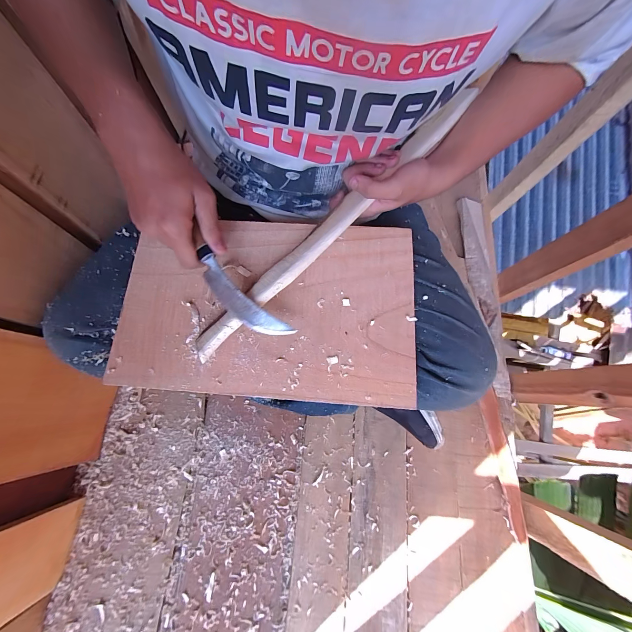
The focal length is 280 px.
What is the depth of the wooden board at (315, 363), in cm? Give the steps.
Edge pixels: (121, 307), (414, 323)
Physical span ≈ 33.0 cm
Span in the image = √((414 - 121)² + (323 - 307)²) = 293 px
Distance from the camera = focal length · physical span / span in the image = 280 · 33.0 / 293 = 31.5 cm
